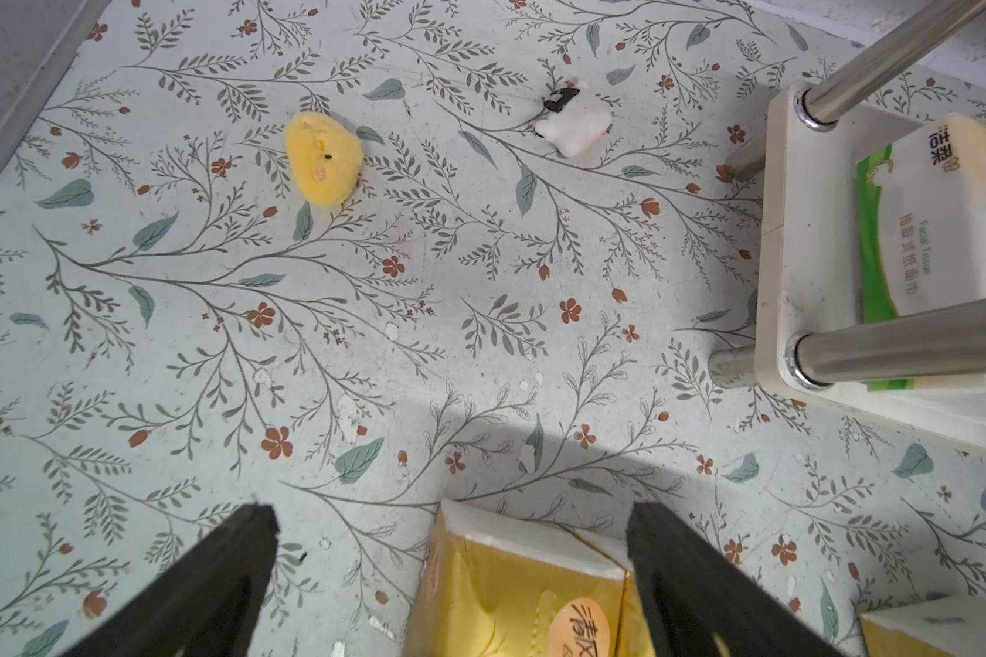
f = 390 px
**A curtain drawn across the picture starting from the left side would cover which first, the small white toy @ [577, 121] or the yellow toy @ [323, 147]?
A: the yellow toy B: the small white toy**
A

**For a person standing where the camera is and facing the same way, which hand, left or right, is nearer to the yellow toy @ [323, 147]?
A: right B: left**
B

